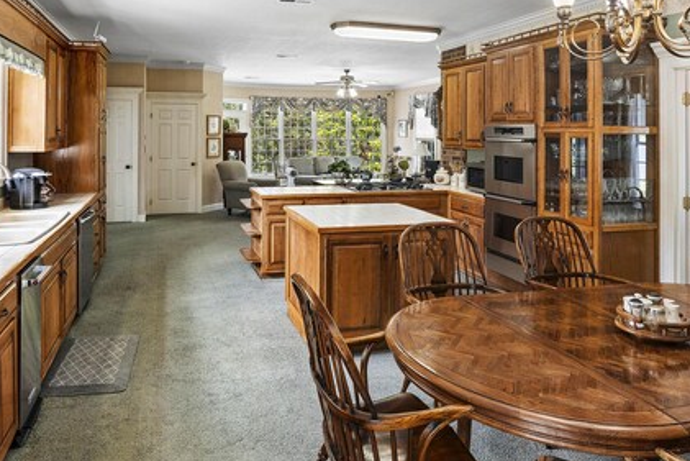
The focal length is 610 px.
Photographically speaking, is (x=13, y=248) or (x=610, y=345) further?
(x=13, y=248)

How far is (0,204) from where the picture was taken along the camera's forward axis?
466 centimetres

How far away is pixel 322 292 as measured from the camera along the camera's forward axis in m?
3.78

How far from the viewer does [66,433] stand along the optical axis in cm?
286

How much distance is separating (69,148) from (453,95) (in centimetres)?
395

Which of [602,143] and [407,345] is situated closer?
[407,345]

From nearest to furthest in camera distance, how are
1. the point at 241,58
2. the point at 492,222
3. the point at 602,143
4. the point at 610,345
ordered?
the point at 610,345 → the point at 602,143 → the point at 492,222 → the point at 241,58

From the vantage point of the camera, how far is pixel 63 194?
603 cm

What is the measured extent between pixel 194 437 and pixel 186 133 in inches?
333

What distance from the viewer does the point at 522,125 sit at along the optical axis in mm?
4840

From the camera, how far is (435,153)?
38.4ft

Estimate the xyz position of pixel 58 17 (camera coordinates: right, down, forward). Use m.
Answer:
(-2.93, -2.19, 6.35)

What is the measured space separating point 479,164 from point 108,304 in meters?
3.70

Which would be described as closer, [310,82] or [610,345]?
[610,345]

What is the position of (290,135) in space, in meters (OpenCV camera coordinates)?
(-1.16, -2.07, 13.20)

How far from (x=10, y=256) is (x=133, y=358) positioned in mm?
1210

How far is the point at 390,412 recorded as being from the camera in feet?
6.68

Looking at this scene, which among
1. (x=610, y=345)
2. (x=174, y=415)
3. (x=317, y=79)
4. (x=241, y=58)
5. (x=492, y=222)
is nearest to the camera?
(x=610, y=345)

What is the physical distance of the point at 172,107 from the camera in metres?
10.5

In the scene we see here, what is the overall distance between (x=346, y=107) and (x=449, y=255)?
1083 centimetres

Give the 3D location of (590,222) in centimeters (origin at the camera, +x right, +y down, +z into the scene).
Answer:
(178, -6, 429)

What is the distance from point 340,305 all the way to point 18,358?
179 cm

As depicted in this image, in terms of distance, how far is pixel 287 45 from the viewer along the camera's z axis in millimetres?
7837
